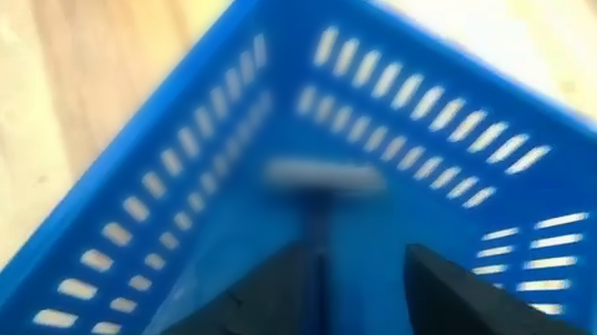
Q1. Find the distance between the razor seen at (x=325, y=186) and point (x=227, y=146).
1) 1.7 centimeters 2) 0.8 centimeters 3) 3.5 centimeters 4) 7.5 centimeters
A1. 3

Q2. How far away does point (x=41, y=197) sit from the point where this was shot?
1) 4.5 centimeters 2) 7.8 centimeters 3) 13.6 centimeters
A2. 3

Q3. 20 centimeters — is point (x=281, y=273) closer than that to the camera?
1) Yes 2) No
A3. 1

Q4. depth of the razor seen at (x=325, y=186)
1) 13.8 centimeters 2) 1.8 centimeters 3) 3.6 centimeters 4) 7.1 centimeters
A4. 1

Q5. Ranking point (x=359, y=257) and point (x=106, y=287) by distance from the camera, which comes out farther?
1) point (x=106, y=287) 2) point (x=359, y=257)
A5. 2

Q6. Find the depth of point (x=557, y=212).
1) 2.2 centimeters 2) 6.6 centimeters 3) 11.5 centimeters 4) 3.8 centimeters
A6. 3

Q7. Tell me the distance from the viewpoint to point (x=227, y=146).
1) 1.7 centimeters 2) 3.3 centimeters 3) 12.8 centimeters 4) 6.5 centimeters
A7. 3

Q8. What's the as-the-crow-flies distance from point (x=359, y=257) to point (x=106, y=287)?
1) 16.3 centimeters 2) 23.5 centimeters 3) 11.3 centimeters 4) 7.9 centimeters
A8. 4

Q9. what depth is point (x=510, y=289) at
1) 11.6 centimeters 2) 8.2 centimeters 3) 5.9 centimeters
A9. 1

